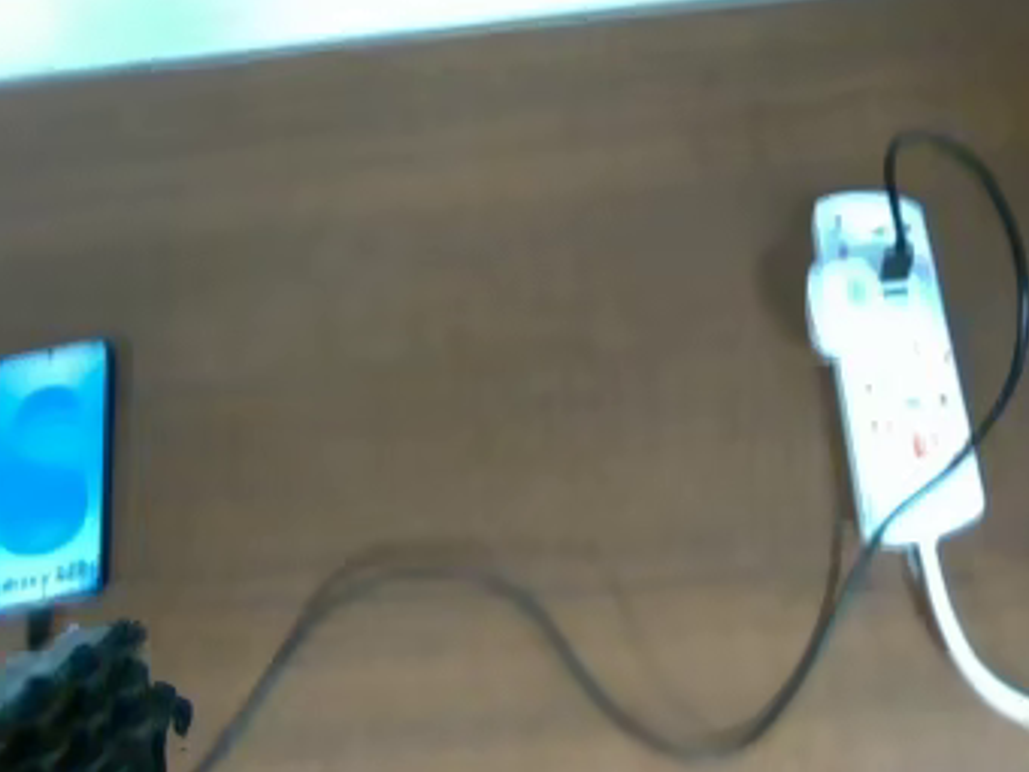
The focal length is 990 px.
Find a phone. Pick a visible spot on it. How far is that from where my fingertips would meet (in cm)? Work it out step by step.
Where the fingertips would meet: at (624, 681), depth ≈ 9.5 cm
Phone: at (46, 443), depth ≈ 58.3 cm
Forward = object depth - fingertip depth = 58.3 - 9.5 = 48.8 cm
Right of the fingertips ≈ -34.6 cm
Down from the fingertips ≈ 3.9 cm
Total distance = √(forward² + right² + down²) = √(48.8² + (-34.6)² + 3.9²) = 59.9 cm
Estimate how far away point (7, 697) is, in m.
0.075
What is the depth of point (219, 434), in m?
0.590
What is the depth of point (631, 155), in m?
0.659
